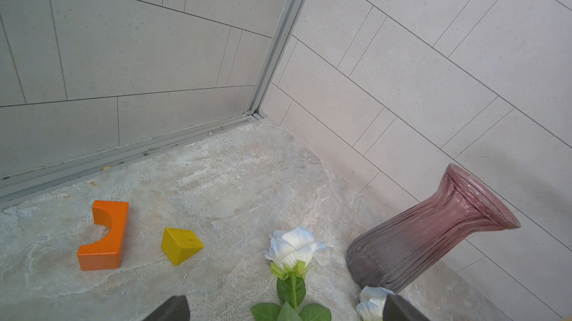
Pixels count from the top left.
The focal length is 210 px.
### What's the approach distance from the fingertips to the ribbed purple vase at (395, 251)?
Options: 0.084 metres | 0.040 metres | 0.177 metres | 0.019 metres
0.177 metres

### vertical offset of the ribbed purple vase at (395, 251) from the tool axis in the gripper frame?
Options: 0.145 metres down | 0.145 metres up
0.145 metres down

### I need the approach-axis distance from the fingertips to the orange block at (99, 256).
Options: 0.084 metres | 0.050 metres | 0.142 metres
0.084 metres

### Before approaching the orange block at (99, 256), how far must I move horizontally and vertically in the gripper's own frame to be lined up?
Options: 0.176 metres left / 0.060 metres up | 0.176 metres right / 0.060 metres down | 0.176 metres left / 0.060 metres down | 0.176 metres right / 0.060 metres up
0.176 metres left / 0.060 metres down

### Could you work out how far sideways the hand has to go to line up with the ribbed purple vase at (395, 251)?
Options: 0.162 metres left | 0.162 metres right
0.162 metres right

